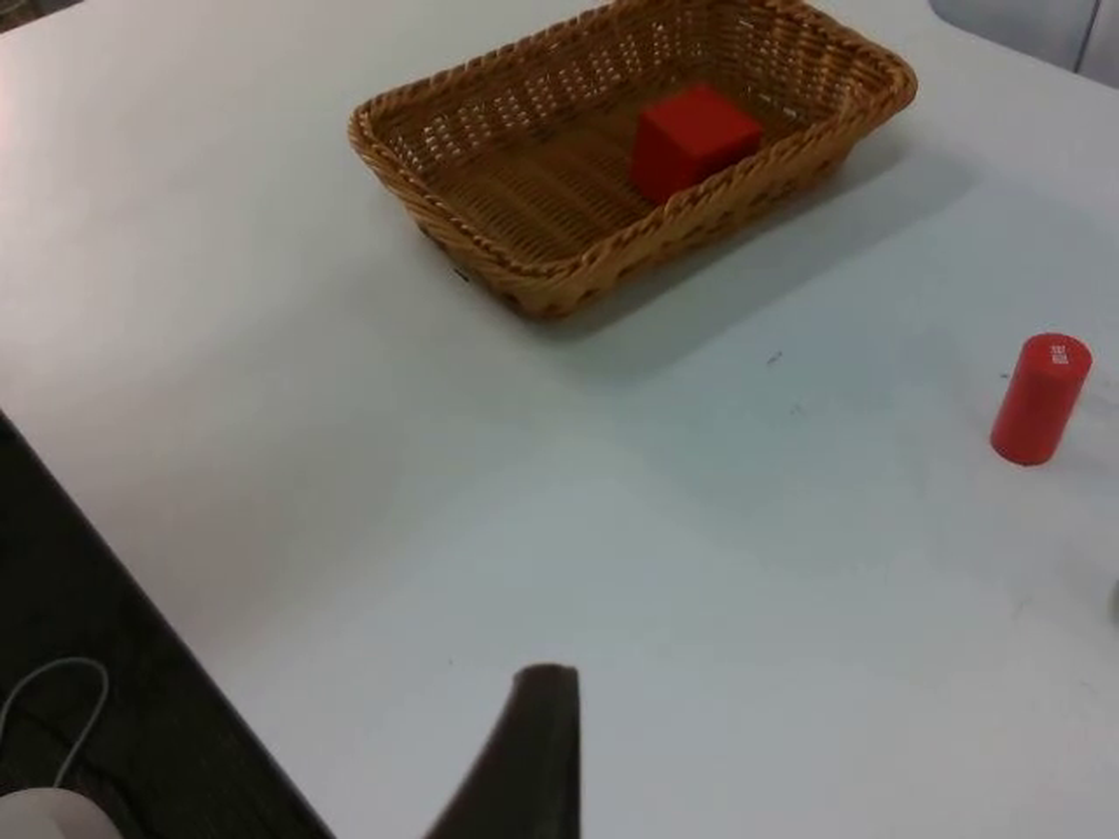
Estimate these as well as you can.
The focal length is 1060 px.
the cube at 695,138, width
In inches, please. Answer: ~2.6 in
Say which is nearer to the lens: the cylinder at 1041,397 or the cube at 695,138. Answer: The cylinder
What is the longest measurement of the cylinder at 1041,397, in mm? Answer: ~65 mm
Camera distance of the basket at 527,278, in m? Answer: ~0.522 m
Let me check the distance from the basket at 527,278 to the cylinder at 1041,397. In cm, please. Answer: ~24.0 cm
